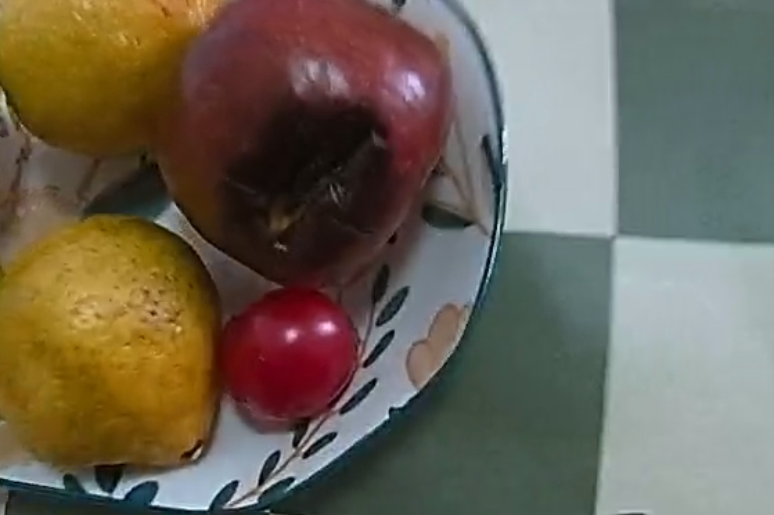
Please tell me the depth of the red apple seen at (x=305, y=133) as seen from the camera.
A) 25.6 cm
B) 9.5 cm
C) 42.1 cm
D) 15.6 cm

D)

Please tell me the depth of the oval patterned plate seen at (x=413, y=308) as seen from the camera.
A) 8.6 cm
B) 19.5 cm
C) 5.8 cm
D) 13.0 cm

B)

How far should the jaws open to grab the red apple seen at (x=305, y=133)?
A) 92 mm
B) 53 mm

B)

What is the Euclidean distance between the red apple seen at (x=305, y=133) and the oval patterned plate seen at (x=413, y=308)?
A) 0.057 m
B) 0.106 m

A)

